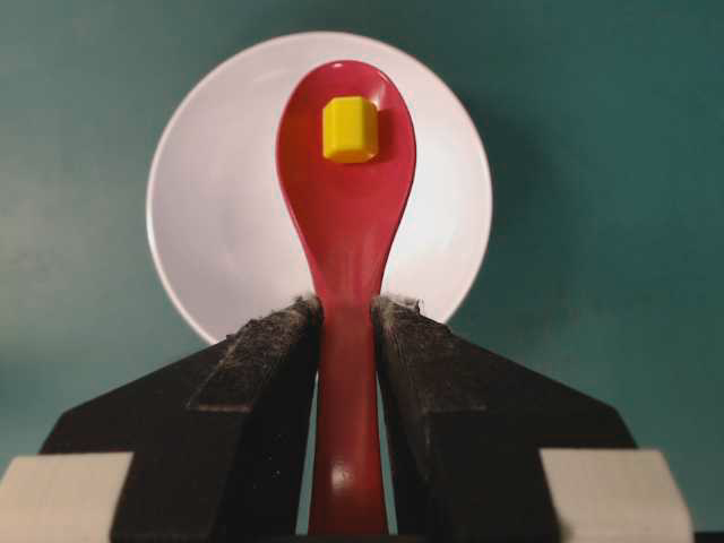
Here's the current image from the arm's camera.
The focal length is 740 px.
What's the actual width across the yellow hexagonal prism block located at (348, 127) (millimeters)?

Maybe 12 mm.

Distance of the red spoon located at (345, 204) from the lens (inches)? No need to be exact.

I'd say 6 in.

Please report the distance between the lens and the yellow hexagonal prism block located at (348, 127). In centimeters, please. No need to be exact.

Its depth is about 15 cm.

